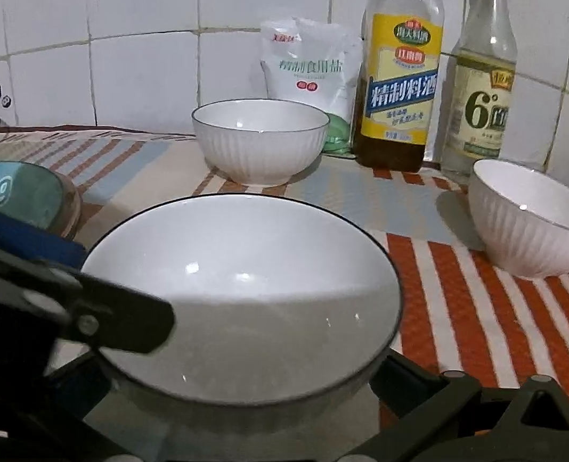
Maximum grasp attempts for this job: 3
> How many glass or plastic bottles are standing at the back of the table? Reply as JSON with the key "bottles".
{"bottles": 2}
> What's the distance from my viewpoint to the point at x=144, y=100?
470 millimeters, roughly.
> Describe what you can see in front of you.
White bowls sit on a table covered with a striped cloth, with one of them close to my gripper. Behind them are a white pouch with green lettering and bottles with yellow labels. A white tiled wall runs along the back.
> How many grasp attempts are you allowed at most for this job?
3 attempts
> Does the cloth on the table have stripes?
Yes, the cloth has stripes.
